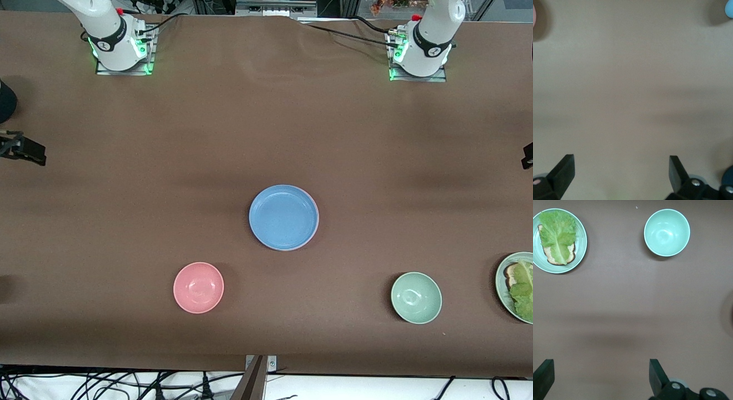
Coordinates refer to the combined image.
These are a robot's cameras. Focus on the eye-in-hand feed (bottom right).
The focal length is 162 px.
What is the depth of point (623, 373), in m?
0.576
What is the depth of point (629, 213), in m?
0.515
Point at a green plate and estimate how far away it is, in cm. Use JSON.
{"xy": [533, 241], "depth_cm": 51.7}
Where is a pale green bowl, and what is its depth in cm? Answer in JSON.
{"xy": [667, 232], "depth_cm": 51.0}
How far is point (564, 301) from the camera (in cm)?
55.1
